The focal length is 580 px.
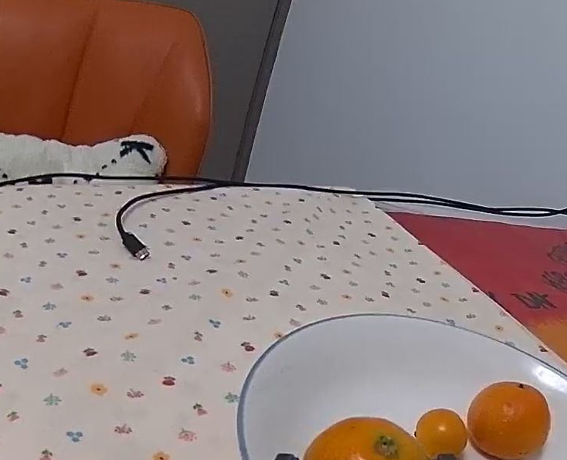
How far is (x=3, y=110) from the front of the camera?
2.675 feet

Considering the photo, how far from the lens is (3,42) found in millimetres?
796

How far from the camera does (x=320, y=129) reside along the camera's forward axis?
61.99 inches

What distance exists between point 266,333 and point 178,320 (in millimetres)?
53

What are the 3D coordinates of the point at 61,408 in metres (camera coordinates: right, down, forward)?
(-0.102, 0.076, 0.237)

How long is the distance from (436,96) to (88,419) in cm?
111.4

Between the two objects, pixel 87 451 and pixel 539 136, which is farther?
pixel 539 136

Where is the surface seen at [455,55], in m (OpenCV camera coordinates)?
(0.351, -0.382, 1.155)

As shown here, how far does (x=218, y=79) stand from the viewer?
5.832 ft

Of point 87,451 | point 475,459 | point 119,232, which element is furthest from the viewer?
point 119,232

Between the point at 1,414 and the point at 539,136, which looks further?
the point at 539,136

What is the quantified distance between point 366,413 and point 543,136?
0.854m

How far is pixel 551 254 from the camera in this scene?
0.650 metres

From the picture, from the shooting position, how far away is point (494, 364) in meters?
0.297

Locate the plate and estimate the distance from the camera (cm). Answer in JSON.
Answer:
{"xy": [375, 349], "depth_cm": 28.9}

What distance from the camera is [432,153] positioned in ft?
3.962

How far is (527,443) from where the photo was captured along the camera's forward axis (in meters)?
0.244

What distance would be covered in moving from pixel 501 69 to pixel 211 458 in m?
1.023
